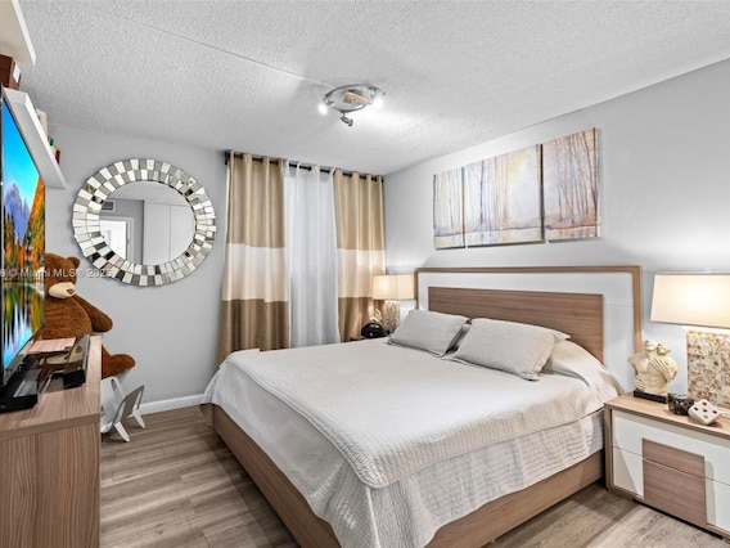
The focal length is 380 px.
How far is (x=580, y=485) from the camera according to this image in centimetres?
220

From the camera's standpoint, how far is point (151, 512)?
2054 mm

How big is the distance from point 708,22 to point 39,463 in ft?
10.1

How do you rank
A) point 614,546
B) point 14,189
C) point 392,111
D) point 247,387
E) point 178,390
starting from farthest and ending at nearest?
1. point 178,390
2. point 392,111
3. point 247,387
4. point 614,546
5. point 14,189

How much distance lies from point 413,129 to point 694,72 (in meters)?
1.80

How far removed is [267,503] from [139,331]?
6.90 feet

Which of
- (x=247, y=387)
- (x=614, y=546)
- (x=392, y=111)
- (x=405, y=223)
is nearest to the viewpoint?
(x=614, y=546)

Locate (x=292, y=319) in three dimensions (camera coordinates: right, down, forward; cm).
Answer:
(-80, 50, 417)

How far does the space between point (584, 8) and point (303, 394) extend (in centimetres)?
227

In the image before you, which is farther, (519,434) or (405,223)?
(405,223)

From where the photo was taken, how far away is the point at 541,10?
5.83ft

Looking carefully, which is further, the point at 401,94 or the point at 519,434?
the point at 401,94

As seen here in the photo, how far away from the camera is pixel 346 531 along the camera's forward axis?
1372 millimetres

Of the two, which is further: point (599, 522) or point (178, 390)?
point (178, 390)

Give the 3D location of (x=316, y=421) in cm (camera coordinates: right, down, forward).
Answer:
(-22, 66, 172)

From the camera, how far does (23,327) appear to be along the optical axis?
1317 millimetres

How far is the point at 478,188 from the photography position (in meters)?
3.57

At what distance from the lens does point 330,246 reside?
4.44 meters

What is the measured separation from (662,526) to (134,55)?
12.2 feet

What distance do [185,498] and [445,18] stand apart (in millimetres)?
2882

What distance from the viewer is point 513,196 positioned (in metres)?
3.28

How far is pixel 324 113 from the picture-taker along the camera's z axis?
9.44 ft

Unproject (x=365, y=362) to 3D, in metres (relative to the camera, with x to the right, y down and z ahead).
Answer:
(0.00, 0.63, 2.77)
